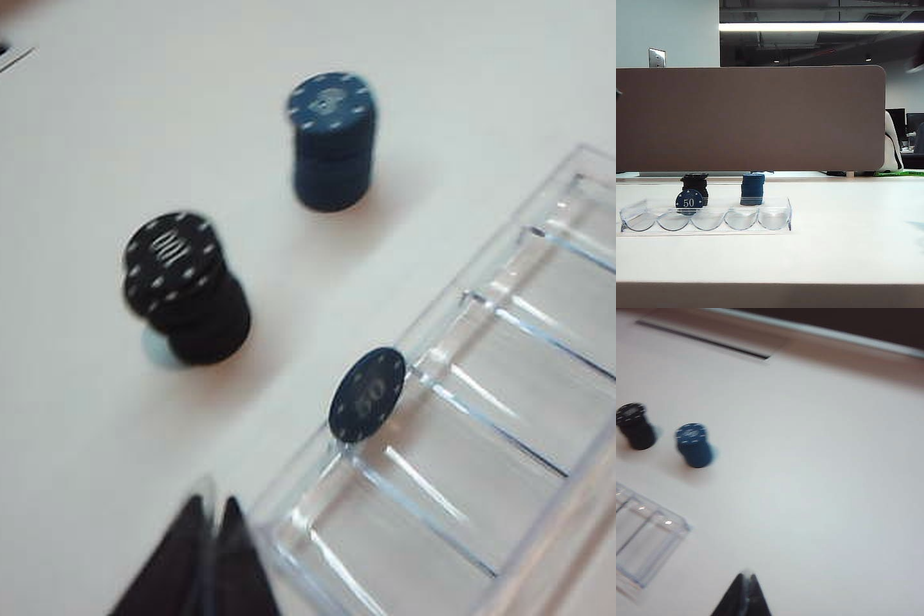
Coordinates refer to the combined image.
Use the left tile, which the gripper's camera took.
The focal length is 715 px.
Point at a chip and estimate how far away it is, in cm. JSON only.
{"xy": [369, 395], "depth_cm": 25.7}
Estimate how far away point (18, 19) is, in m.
0.510
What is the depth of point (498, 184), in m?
0.333
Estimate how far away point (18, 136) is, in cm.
43.0
